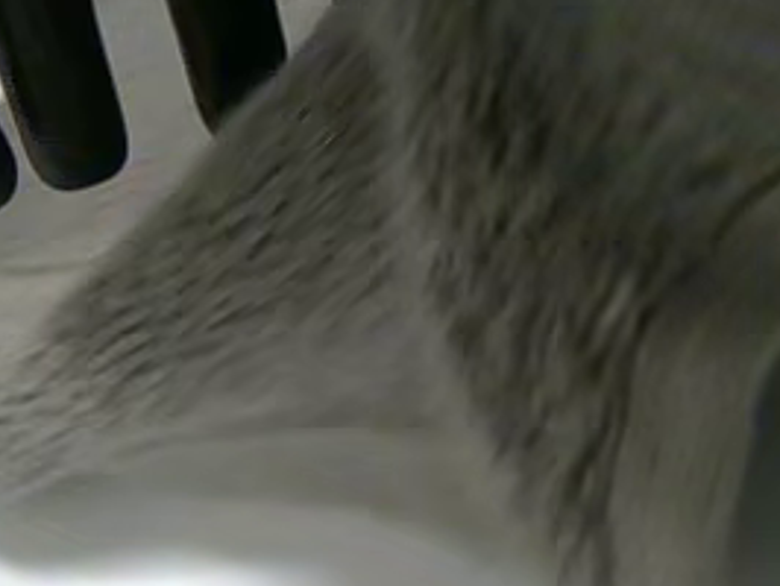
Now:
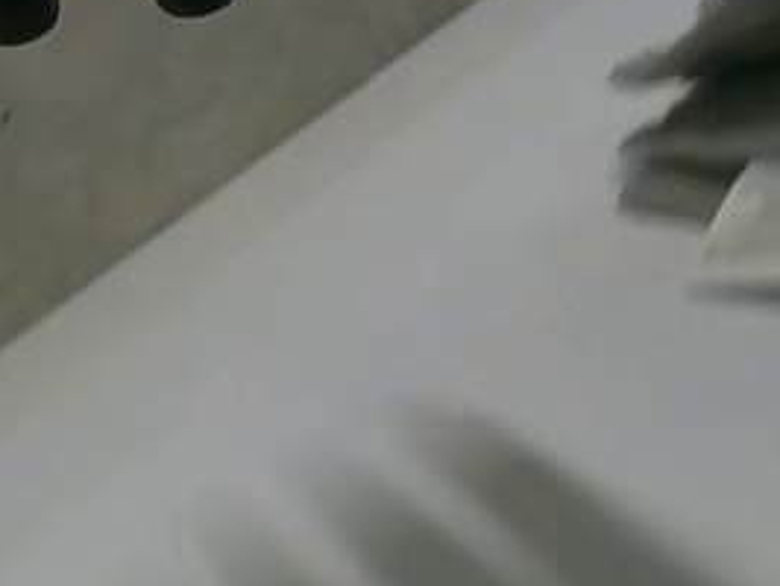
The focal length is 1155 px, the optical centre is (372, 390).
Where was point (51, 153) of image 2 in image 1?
out of view
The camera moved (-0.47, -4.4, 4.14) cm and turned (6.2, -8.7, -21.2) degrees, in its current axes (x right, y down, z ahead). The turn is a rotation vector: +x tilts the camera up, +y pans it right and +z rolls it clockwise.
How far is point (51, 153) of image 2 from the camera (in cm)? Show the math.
Match in image 1: out of view, so can't triangulate
Depth by eye ≈ 63.3 cm
